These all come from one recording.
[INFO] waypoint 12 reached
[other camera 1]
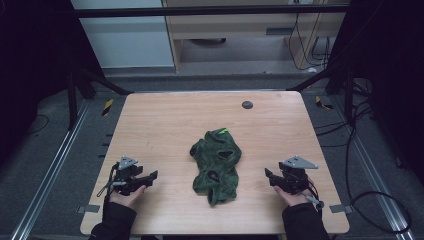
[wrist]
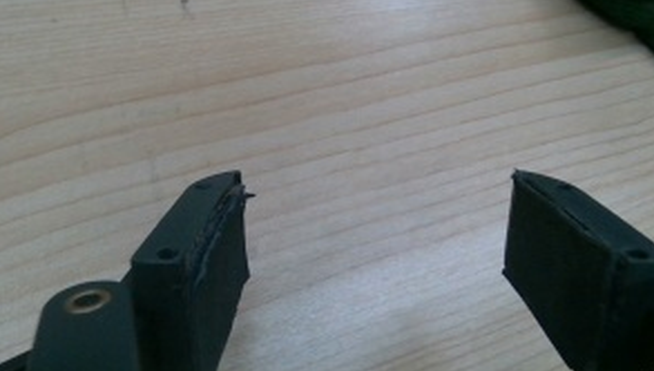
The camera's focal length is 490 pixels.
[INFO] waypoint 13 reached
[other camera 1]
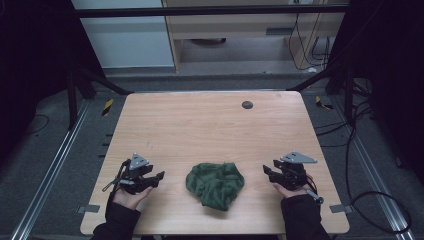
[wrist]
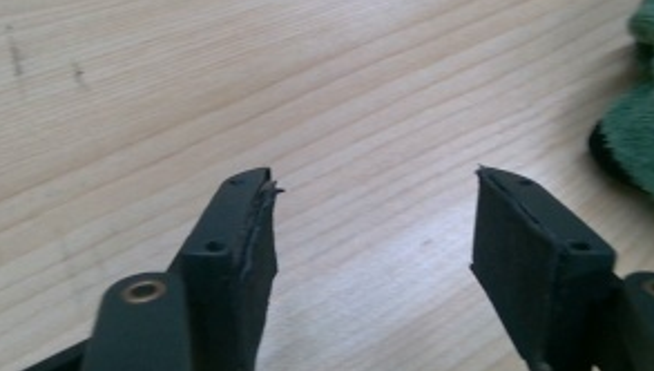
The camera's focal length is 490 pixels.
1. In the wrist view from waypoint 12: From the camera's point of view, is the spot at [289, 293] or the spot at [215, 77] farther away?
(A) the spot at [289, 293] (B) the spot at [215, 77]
(B) the spot at [215, 77]
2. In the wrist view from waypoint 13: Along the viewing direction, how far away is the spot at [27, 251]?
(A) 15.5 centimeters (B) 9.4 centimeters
(A) 15.5 centimeters
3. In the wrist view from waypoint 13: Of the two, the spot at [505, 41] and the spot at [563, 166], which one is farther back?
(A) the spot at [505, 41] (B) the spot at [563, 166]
(A) the spot at [505, 41]
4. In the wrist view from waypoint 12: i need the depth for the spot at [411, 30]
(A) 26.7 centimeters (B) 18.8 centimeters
(B) 18.8 centimeters
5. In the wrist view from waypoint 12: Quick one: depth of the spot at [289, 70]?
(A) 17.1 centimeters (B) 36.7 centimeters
(A) 17.1 centimeters
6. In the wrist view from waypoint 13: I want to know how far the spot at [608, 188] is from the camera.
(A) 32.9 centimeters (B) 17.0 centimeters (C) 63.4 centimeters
(B) 17.0 centimeters
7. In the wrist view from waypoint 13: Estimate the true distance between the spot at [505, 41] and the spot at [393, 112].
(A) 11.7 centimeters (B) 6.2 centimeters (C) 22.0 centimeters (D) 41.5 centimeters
(B) 6.2 centimeters
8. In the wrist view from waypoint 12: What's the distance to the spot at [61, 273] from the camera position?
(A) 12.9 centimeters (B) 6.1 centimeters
(A) 12.9 centimeters
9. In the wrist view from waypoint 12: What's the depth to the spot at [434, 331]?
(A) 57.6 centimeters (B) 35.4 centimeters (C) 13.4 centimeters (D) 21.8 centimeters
(C) 13.4 centimeters
